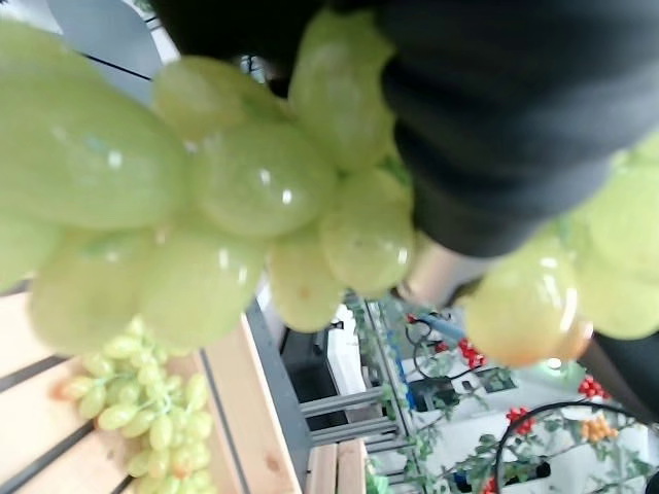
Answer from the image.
- camera-to-point at x=542, y=249 distance: 8.9 cm.
- the point at x=583, y=145 depth value: 4.9 cm.
- the point at x=624, y=16 z distance from camera: 3.8 cm.
- measured depth of the point at x=23, y=425: 25.2 cm.
- distance from camera to the point at x=635, y=215: 8.4 cm.
- the point at x=309, y=259 depth from viewpoint: 8.8 cm.
